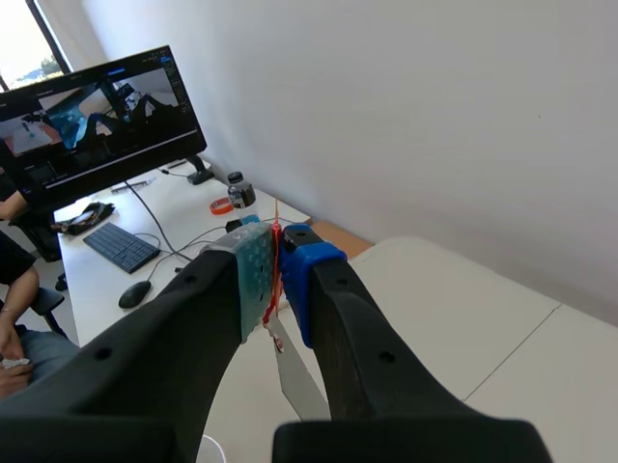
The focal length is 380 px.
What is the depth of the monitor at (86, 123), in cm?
116.3
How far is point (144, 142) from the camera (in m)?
1.290
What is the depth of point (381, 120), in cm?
76.7
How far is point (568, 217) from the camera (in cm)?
55.0
